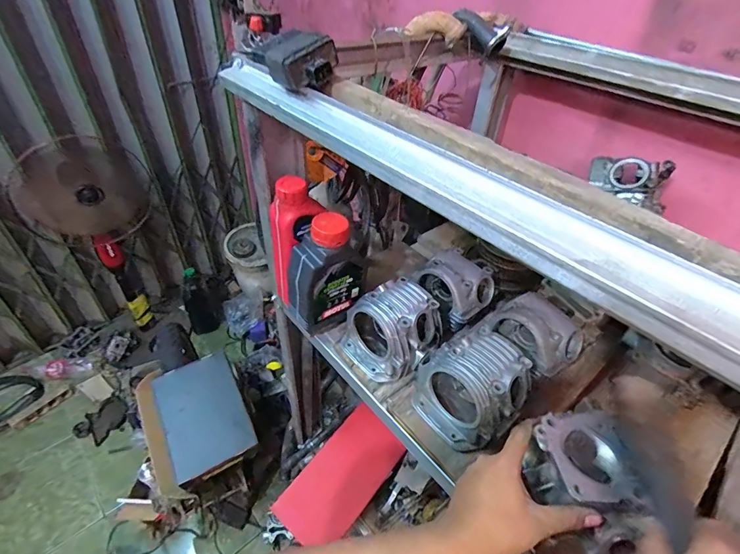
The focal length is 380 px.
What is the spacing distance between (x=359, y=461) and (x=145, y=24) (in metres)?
1.43

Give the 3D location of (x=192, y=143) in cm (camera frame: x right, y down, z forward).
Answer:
(-74.5, -56.1, 159.8)

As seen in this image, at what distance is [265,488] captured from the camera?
1.36 metres

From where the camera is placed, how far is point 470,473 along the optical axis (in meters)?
0.41

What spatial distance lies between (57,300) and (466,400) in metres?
2.03

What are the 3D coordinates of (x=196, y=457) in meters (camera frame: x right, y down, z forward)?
(-0.576, 0.597, 1.262)

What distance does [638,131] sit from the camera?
2.281 ft

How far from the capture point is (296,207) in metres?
0.54

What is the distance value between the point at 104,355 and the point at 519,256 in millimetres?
1967

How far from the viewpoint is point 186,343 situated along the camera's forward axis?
1842mm

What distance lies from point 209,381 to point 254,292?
2.537ft

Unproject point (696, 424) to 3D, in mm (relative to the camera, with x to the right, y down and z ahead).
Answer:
(491, 221, 572)

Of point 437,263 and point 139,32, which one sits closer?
point 437,263

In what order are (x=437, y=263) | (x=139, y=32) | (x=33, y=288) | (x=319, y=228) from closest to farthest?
(x=319, y=228), (x=437, y=263), (x=139, y=32), (x=33, y=288)

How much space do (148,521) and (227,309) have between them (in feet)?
2.93

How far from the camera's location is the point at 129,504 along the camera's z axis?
49.32 inches

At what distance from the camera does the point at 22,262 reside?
163.9cm

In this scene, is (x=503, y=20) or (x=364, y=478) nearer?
(x=503, y=20)

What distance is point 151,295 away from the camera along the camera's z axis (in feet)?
6.96

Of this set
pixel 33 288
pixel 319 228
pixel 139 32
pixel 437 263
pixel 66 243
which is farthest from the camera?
pixel 33 288

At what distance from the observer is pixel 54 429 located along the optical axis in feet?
4.95

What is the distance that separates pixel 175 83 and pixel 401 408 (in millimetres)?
1544

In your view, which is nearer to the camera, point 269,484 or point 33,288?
point 269,484
